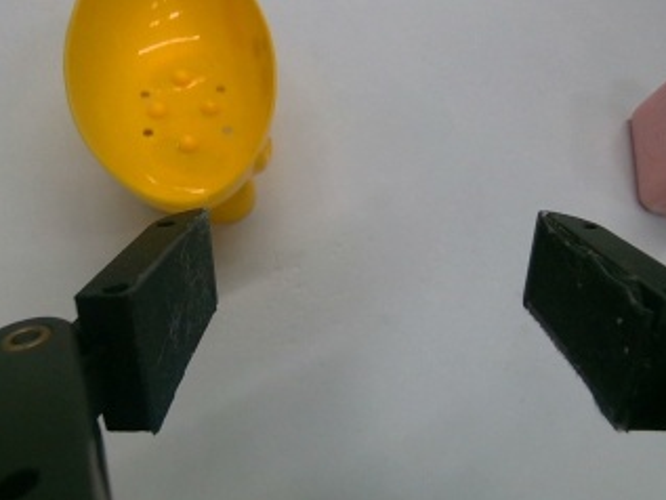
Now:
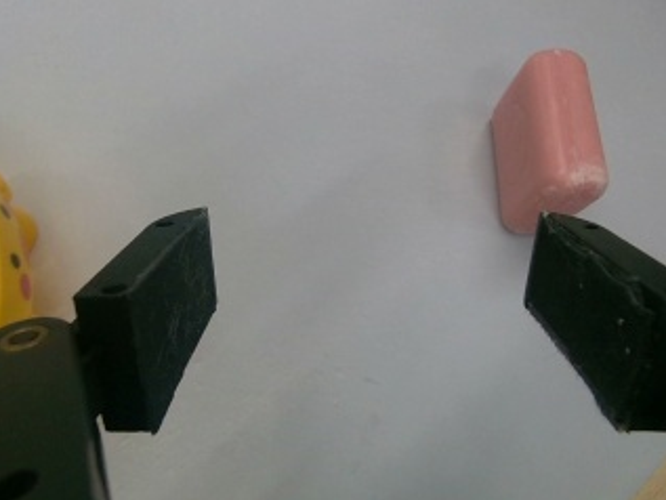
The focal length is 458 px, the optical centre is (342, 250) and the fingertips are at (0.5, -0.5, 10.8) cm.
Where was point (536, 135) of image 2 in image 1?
out of view
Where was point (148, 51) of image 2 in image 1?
out of view
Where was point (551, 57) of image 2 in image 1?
out of view
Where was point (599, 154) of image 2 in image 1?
out of view
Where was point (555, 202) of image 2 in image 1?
out of view
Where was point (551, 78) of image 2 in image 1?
out of view
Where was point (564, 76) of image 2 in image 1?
out of view
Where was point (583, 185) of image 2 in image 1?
out of view
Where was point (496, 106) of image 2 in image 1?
[640, 105]
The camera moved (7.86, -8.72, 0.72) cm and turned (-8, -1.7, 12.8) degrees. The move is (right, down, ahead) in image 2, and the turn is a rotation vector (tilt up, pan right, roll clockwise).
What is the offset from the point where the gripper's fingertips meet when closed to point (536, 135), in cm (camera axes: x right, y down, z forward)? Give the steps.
In image 1: out of view, so can't triangulate
Estimated depth: about 20.3 cm
Right of the camera = (x - centre x) * depth / focal length = (536 - 342) * 20.3 / 458 = 8.6 cm
Down from the camera = (y - centre y) * depth / focal length = (135 - 250) * 20.3 / 458 = -5.1 cm
From the fingertips = (right, down, depth) - fingertips = (8.6, -5.1, 20.3) - (0.5, -0.5, 10.8) = (8.1, -4.6, 9.5) cm
If I closed now, would that point be between the fingertips? no
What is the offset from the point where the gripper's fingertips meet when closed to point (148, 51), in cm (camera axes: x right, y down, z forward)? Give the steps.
In image 1: out of view, so can't triangulate
Estimated depth: about 25.6 cm
Right of the camera: about -11.0 cm
Down from the camera: about -11.2 cm
From the fingertips = (right, down, depth) - fingertips = (-11.0, -11.2, 25.6) - (0.5, -0.5, 10.8) = (-11.5, -10.7, 14.8) cm
If I closed now, would that point be between the fingertips? no
